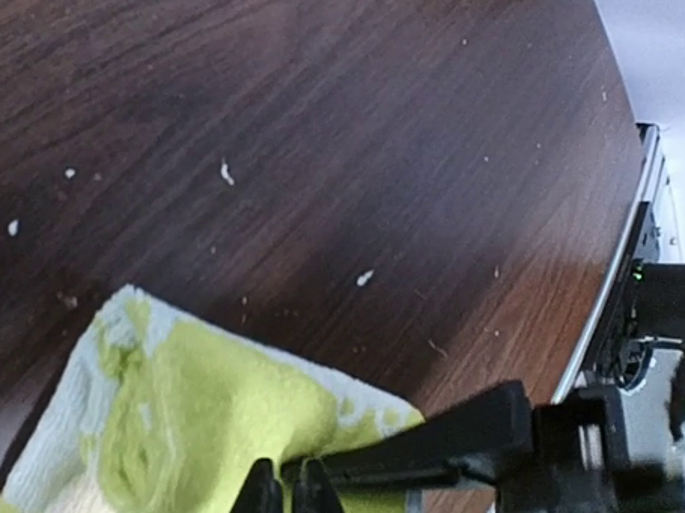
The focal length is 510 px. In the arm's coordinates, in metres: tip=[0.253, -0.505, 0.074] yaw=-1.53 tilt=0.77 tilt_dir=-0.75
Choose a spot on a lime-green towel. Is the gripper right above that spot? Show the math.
Lime-green towel: at (160, 417)
Where the gripper would land: (236, 449)
Gap right in the picture ≈ -0.015 m
Gap up in the picture ≈ 0.008 m
Picture right, in the arm's axes = (cos(yaw), sin(yaw)) = (cos(-1.53), sin(-1.53)) = (0.041, -0.999)
Picture up, in the arm's axes = (-sin(yaw), cos(yaw)) = (0.999, 0.041)
Move = gap right × picture right + gap up × picture up = -0.015 × (0.041, -0.999) + 0.008 × (0.999, 0.041) = (0.007, 0.015) m
New position = tip + move = (0.253, -0.505) + (0.007, 0.015) = (0.260, -0.490) m
Length of the move = √(0.007² + 0.015²) = 0.017 m
Lined up (within 0.02 m)? 0.017 < 0.02, so yes
